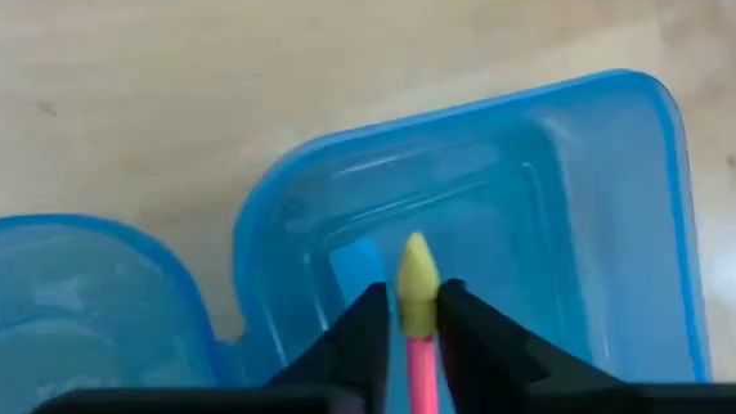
Estimate depth: the pink pen located at [420, 373]. Round it. Reply in plain English. In this image, the depth of the pink pen located at [420, 373] is roughly 10 centimeters.
Distance of the surface at [124, 48] from the lens? Round it. Reply in plain English. The estimated depth of the surface at [124, 48] from the camera is 9 centimeters.
How far are the pink pen located at [420, 373] and the surface at [568, 184] from each other? Round it. Reply in plain English. A straight line from the pink pen located at [420, 373] to the surface at [568, 184] would be 9 centimeters long.
How far off is the surface at [7, 10] from the surface at [124, 48]? Round it. Reply in plain English. Straight-line distance, the surface at [124, 48] to the surface at [7, 10]: 2 centimeters.
